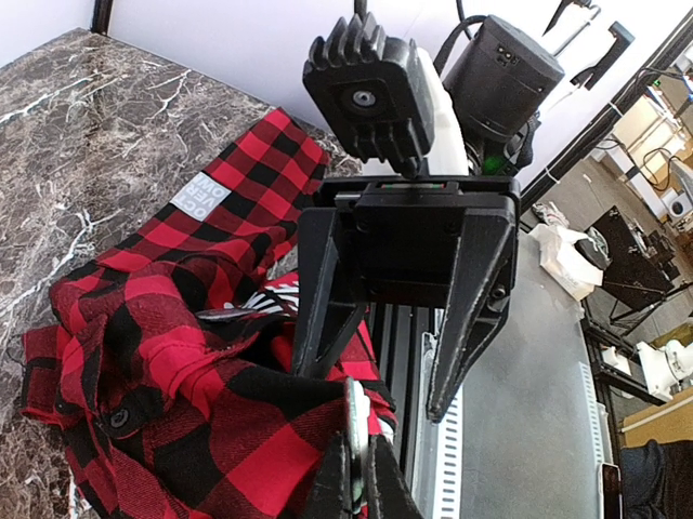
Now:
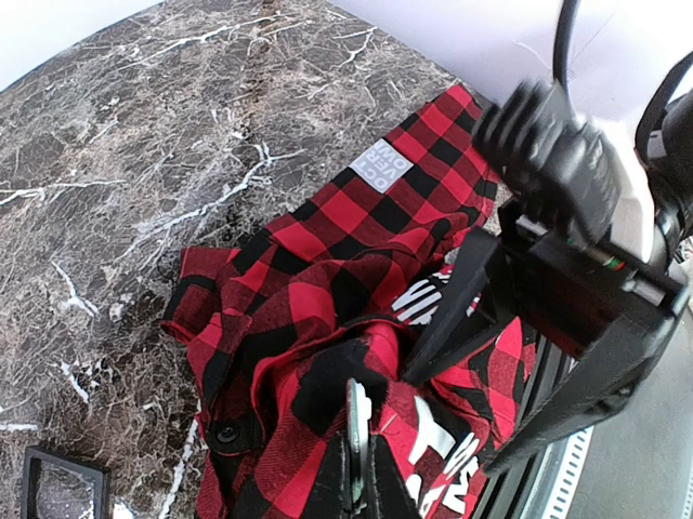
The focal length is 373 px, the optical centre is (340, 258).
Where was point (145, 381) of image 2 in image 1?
[21, 457]
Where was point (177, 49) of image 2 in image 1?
[2, 125]
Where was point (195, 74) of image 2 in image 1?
[19, 150]
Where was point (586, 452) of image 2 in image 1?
[461, 427]
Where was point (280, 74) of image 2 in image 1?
[97, 136]
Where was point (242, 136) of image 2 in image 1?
[64, 207]
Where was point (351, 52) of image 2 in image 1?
[164, 101]
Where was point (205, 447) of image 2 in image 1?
[87, 507]
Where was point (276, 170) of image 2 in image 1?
[98, 234]
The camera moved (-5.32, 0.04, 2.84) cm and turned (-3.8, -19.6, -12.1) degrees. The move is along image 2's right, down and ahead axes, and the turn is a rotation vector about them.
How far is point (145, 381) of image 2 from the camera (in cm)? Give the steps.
Same point in image 1: (21, 457)
Lens distortion: too large to triangulate
Estimated depth ≈ 25.2 cm
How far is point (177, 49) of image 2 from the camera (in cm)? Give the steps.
Same point in image 1: (2, 125)
Lens distortion: too large to triangulate
Estimated depth ≈ 41.9 cm
